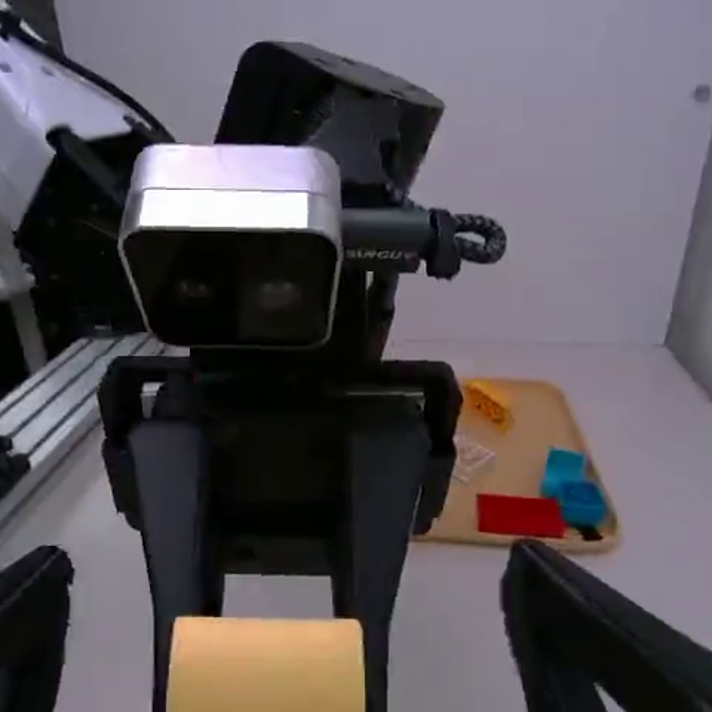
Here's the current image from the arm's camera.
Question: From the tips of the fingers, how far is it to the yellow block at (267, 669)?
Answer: Something like 0.015 meters.

